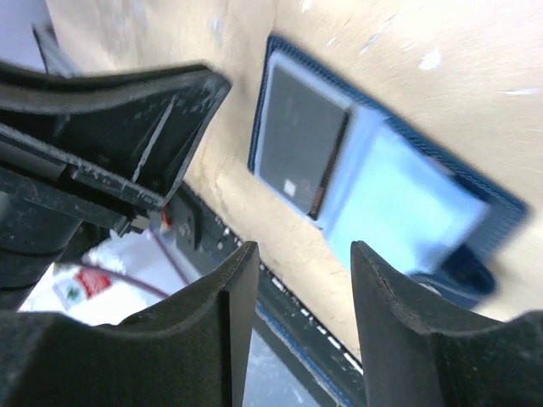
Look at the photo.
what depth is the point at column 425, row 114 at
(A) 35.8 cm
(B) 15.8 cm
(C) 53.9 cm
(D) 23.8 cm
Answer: B
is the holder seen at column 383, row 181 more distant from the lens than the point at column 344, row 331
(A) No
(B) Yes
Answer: A
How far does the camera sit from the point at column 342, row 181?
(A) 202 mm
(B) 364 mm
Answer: A
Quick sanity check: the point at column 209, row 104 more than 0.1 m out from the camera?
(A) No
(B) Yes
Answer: B
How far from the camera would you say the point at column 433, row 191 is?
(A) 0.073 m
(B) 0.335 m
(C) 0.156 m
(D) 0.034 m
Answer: C
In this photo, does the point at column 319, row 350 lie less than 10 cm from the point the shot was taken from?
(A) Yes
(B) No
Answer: B
